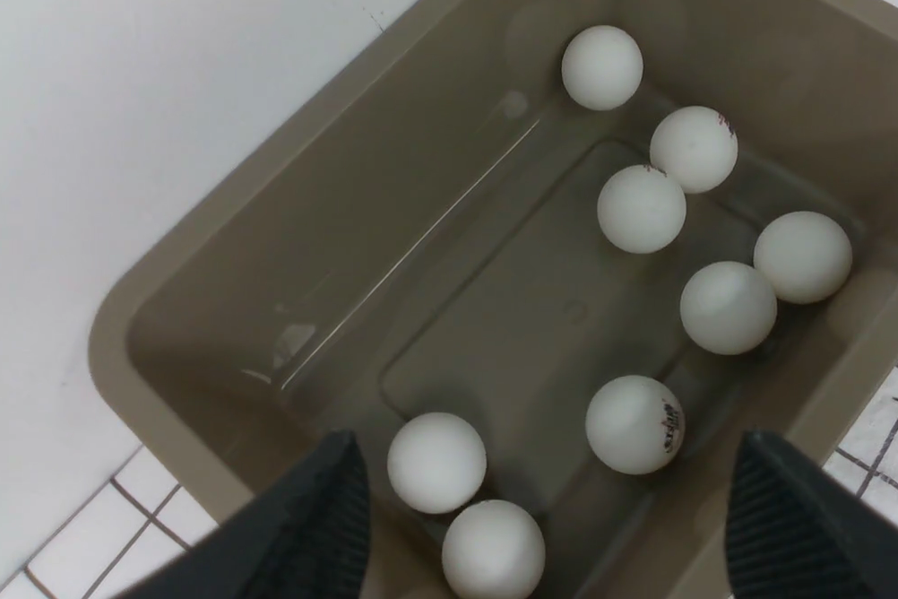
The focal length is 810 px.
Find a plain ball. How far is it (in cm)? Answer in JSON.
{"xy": [801, 256], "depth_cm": 35.6}
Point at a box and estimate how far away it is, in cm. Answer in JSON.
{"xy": [392, 282], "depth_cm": 39.7}
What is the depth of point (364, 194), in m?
0.353
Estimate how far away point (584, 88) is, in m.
0.407
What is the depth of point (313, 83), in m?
0.324
